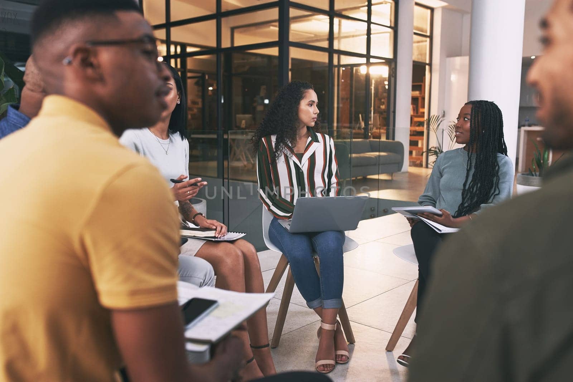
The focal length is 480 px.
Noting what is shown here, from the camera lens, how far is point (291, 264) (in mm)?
2408

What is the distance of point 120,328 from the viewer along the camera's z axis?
68 cm

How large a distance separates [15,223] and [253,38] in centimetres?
810

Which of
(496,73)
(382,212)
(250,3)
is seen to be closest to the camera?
(496,73)

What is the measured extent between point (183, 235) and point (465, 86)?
10.9 metres

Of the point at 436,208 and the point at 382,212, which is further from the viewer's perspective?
the point at 382,212

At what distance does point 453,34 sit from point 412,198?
24.6 feet

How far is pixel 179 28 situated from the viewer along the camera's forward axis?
9148 mm

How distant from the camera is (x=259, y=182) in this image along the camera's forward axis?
2783mm

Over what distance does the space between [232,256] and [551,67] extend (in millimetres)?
1710

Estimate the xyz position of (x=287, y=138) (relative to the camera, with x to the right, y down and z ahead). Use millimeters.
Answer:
(8, -318, 2854)

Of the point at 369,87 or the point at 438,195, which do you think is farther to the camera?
the point at 369,87

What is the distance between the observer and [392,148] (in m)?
6.29

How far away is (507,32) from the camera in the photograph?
457cm

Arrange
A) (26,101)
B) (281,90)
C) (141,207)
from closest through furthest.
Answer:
(141,207) < (26,101) < (281,90)

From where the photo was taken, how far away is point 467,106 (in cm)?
258

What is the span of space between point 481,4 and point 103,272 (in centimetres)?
490

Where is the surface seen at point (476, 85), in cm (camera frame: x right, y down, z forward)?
(190, -106, 477)

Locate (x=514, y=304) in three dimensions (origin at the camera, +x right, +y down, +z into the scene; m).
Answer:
(0.20, 0.10, 0.41)

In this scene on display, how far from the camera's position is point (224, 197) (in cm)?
437

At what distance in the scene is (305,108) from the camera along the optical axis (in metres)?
2.96

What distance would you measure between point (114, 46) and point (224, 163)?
3.68m
